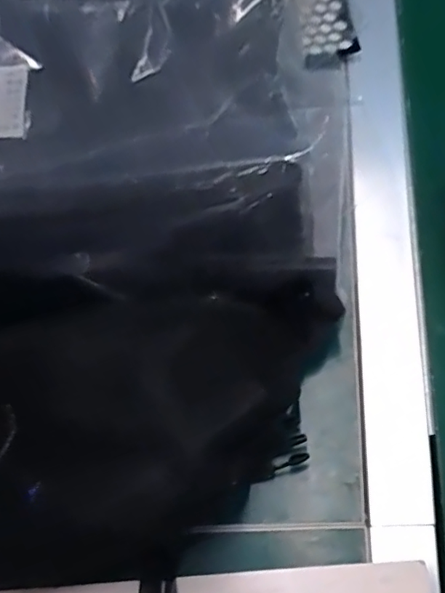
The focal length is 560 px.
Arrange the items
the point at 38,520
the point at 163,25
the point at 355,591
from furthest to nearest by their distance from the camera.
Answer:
1. the point at 163,25
2. the point at 38,520
3. the point at 355,591

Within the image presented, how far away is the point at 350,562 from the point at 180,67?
0.954 feet

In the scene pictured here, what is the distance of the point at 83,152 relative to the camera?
0.32 meters

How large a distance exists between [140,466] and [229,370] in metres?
0.07

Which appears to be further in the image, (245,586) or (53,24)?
(53,24)

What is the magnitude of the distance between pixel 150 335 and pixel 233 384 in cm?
5.4

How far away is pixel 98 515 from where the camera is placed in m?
0.31

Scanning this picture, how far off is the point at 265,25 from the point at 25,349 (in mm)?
222

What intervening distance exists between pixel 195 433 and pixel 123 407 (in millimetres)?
42

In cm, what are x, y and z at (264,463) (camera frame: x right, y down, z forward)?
(2.4, 10.0, 32.4)

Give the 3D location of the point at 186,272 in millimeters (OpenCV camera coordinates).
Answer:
(-18, -10, 325)

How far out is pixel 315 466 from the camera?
12.79 inches

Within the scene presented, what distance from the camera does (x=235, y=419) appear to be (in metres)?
0.32

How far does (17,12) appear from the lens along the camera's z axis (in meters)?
0.39

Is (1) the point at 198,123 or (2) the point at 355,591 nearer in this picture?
(2) the point at 355,591

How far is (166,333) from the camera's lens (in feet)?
1.01

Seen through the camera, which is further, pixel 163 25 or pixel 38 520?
pixel 163 25

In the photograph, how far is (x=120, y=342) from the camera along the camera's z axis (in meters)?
0.30

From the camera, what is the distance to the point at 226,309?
0.33 metres

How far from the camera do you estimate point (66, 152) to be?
0.32 m

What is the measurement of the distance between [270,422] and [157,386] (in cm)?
6.9

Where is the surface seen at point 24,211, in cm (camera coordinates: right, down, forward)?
(-9.6, -3.6, 32.0)

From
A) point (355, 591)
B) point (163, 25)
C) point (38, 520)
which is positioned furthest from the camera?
point (163, 25)
